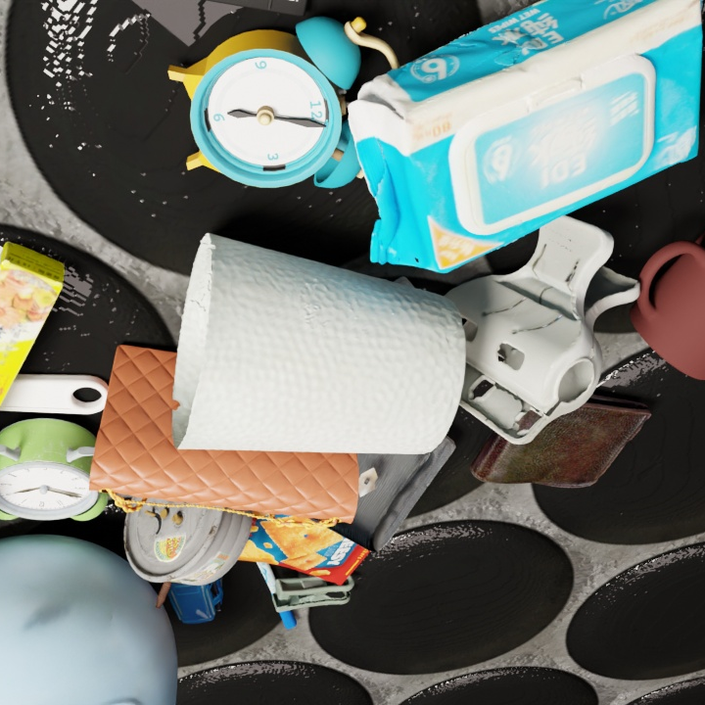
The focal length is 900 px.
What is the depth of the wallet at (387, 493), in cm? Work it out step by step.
Endpoints: (447, 437), (367, 549)
Physical size ≈ 10.9 cm
Size in pixels = √((447 − 367)² + (549 − 437)²) = 138 px
Depth = focal length × physical size ÷ size in pixels = 900 × 10.9 ÷ 138 = 71.1 cm
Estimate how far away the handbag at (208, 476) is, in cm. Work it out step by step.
Endpoints: (97, 431), (359, 475)
Physical size ≈ 18.4 cm
Size in pixels = √((359 − 97)² + (475 − 431)²) = 266 px
Depth = focal length × physical size ÷ size in pixels = 900 × 18.4 ÷ 266 = 62.3 cm
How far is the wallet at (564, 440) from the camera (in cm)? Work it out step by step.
Endpoints: (477, 479), (649, 409)
Physical size ≈ 15.1 cm
Size in pixels = √((649 − 477)² + (479 − 409)²) = 186 px
Depth = focal length × physical size ÷ size in pixels = 900 × 15.1 ÷ 186 = 73.1 cm
